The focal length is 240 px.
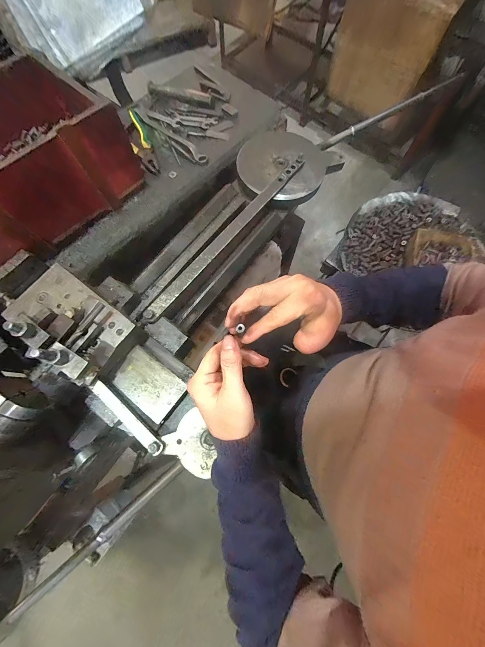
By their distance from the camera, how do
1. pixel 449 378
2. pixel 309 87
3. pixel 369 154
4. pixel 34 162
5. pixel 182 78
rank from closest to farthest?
pixel 449 378
pixel 34 162
pixel 182 78
pixel 369 154
pixel 309 87

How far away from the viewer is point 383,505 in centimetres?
19.0

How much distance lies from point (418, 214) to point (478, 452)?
0.68 meters

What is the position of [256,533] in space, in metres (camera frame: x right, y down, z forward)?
(0.013, 0.202, 0.234)

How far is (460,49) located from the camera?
3.724 ft

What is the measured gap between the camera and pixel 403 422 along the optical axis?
211mm

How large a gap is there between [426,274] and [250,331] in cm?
25.8

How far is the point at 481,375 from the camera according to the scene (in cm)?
17.7

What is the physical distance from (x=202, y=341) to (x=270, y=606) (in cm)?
41.6

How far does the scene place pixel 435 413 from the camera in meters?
0.19

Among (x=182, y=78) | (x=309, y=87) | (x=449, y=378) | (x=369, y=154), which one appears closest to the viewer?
(x=449, y=378)

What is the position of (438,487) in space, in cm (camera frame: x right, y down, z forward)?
(13.1, 11.0, 16.3)

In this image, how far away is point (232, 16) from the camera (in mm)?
1508

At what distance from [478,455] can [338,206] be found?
1.65 meters

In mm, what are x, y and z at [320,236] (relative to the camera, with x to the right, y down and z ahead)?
(482, -545, 1507)

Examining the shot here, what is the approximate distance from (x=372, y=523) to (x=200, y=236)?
1.656 ft

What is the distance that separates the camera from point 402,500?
179mm

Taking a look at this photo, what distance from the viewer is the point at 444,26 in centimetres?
104.4

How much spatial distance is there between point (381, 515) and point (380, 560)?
2.8cm

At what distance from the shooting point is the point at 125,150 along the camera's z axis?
50.2 centimetres

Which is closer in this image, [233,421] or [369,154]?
[233,421]

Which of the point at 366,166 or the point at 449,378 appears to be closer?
the point at 449,378

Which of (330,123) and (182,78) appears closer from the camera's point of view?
(182,78)
